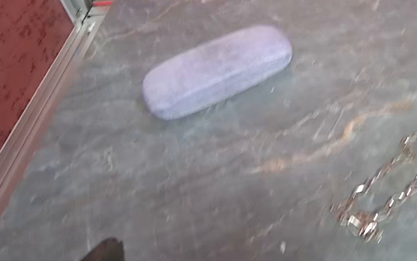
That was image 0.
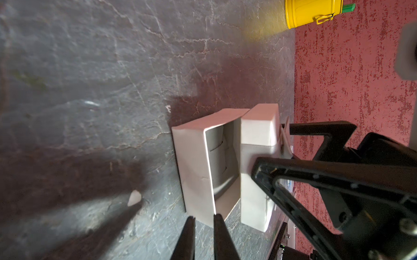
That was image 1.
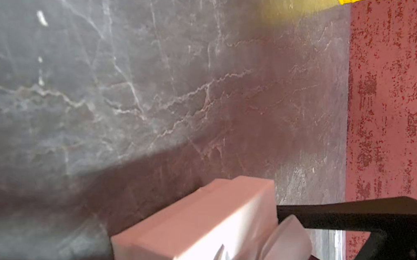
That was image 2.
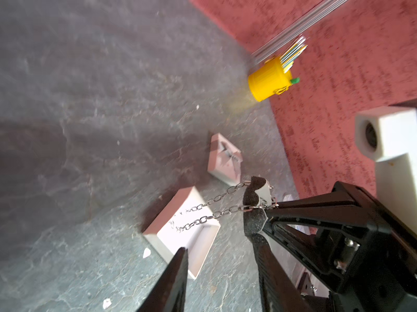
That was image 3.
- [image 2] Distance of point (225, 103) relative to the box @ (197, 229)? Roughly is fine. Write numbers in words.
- Four inches
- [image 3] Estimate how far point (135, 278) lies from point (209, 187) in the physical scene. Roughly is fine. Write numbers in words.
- Six inches
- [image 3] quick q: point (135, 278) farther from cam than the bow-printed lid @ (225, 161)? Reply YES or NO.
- NO
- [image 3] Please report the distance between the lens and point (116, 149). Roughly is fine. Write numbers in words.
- Eight inches
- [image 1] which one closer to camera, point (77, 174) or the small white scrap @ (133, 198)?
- Point (77, 174)
